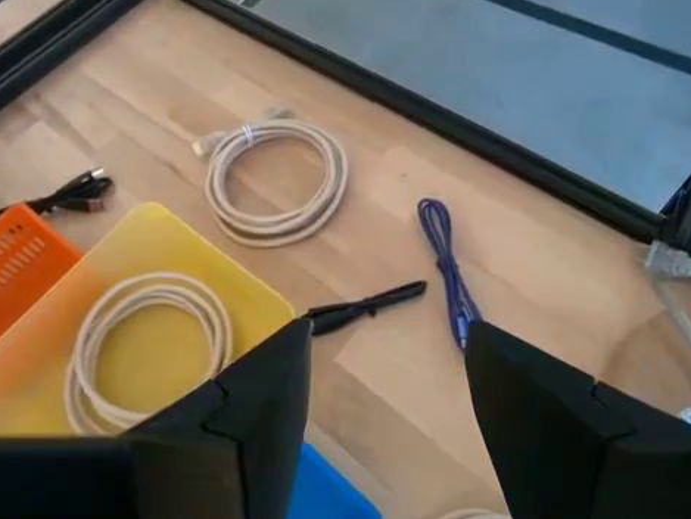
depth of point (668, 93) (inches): 58.6
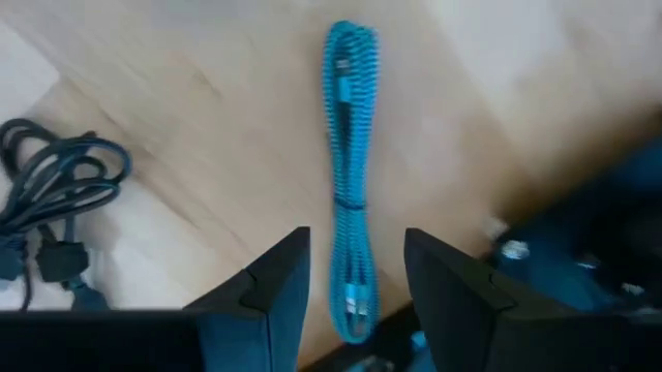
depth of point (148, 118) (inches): 6.2
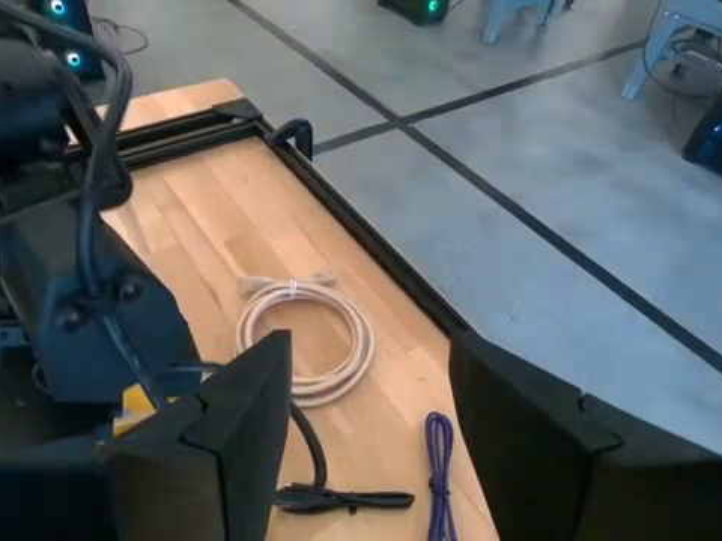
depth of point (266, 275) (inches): 22.5
